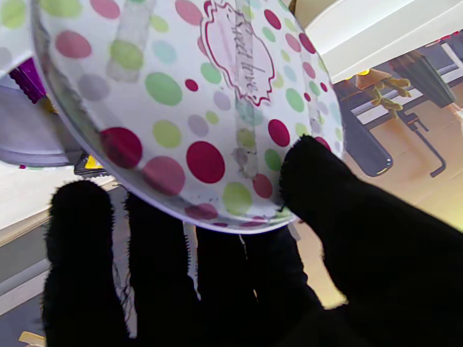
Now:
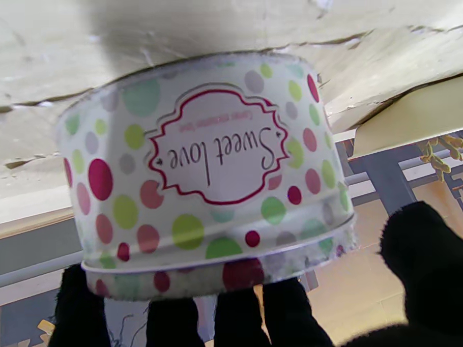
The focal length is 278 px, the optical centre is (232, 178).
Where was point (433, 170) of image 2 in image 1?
[385, 110]
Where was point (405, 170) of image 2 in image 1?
[359, 115]
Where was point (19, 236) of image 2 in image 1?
out of view
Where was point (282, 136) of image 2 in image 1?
moved
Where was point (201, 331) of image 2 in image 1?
hidden
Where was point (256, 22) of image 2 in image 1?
out of view
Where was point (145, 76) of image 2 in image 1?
out of view
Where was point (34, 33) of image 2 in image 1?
out of view
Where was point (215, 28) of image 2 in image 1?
out of view
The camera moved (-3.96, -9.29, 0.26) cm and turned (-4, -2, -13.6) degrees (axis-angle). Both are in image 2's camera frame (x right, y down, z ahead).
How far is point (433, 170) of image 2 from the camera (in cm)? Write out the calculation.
Match in image 1: (385, 110)
Lens distortion: small
Corrected for the turn = (385, 110) rotated by (4, 2, 13.6) degrees = (415, 128)
Disparity in y = 128 - 170 = -42 px
Pixels from centre = 128 - 178 = -50 px
Depth = (focal length × move down - pixels from centre × move ahead) / disparity = (278 × (-9.29) - (-50) × 0.26) / (-42) = (-2582.62 - (-13)) / (-42) = -2569.62 / (-42) = 61.2 cm
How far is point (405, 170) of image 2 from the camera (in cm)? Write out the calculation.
Match in image 1: (359, 115)
Lens distortion: small
Corrected for the turn = (359, 115) rotated by (4, 2, 13.6) degrees = (387, 127)
Disparity in y = 127 - 170 = -43 px
Pixels from centre = 127 - 178 = -51 px
Depth = (focal length × move down - pixels from centre × move ahead) / disparity = (278 × (-9.29) - (-51) × 0.26) / (-43) = (-2582.62 - (-13.26)) / (-43) = -2569.36 / (-43) = 59.8 cm
